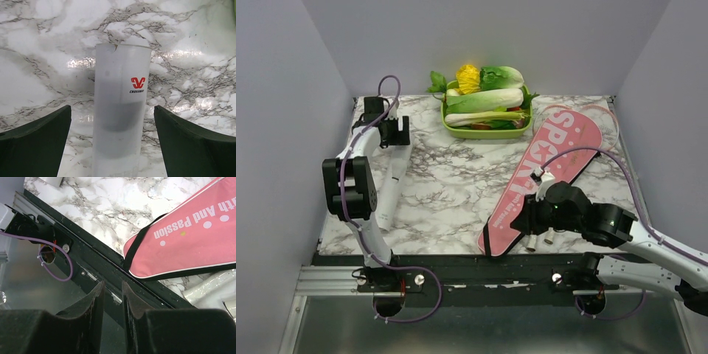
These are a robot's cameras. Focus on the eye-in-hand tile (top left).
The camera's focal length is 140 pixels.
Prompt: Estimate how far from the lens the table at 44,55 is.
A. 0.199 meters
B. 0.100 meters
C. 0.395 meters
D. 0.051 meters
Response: A. 0.199 meters

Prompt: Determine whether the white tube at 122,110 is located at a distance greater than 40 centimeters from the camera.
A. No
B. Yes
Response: A. No

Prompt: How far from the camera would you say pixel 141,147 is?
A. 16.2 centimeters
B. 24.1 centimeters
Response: B. 24.1 centimeters

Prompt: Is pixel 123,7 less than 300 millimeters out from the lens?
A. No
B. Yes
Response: B. Yes

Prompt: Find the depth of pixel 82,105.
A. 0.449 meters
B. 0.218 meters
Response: B. 0.218 meters

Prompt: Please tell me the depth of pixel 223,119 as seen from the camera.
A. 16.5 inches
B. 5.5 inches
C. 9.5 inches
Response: C. 9.5 inches

